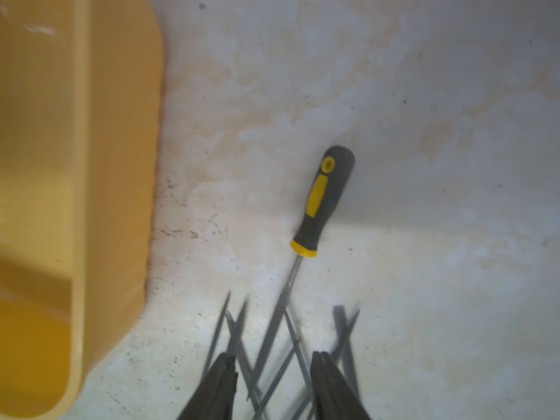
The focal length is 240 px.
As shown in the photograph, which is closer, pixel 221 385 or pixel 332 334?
pixel 221 385

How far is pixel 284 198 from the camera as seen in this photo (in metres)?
0.15

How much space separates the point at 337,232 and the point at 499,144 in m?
0.10

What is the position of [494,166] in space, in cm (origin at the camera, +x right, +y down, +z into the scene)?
(11.9, -2.2, 13.4)

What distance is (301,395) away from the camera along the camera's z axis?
16.9 centimetres

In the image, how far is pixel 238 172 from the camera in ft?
0.50

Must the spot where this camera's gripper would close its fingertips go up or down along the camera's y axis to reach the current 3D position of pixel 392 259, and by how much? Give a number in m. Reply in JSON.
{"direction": "up", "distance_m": 0.025}

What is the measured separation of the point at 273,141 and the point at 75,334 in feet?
0.43

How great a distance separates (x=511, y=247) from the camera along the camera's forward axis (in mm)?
139

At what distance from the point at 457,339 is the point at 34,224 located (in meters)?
0.31

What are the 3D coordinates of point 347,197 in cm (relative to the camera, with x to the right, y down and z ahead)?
(4.1, -0.7, 14.6)

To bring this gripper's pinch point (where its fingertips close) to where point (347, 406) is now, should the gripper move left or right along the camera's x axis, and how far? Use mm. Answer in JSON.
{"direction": "right", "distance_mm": 20}

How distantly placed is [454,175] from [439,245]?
0.04 meters

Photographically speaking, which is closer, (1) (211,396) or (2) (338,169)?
(1) (211,396)

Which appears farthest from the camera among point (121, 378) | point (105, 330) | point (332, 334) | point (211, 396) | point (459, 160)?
point (121, 378)

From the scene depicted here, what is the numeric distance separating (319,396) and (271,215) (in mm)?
96

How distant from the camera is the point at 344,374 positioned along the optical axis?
163 millimetres

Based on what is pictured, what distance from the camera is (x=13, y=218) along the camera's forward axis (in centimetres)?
17.5

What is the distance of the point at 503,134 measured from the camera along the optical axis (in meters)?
0.13

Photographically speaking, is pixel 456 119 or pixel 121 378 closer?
pixel 456 119

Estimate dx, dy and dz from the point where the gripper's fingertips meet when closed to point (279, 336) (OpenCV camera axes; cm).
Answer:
(0.1, 3.0, 7.1)

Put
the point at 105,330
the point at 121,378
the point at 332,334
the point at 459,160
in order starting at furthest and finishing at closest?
the point at 121,378 > the point at 332,334 > the point at 459,160 > the point at 105,330

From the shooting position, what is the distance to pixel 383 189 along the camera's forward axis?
143mm

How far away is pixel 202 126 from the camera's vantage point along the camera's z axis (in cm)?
15.1

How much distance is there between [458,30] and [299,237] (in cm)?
13.2

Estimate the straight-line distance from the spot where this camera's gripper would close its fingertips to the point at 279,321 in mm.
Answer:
72

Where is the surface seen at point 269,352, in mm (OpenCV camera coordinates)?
(-8, 97, 167)
